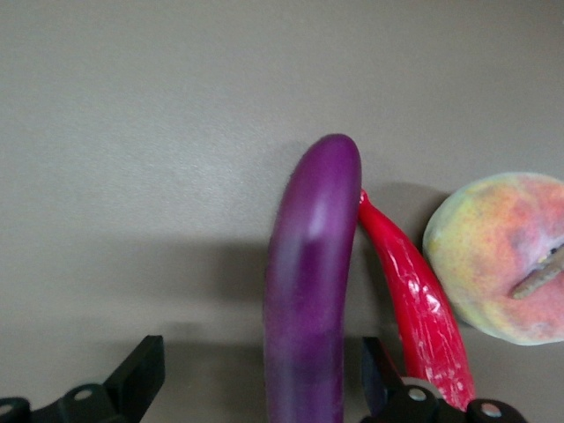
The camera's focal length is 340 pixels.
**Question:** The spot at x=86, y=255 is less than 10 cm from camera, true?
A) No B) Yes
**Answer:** A)

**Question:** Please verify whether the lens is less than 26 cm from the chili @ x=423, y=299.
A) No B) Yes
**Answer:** B)

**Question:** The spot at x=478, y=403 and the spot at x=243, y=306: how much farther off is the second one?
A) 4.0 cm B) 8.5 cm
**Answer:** B)

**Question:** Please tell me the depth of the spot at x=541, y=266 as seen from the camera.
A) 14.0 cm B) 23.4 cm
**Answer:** A)

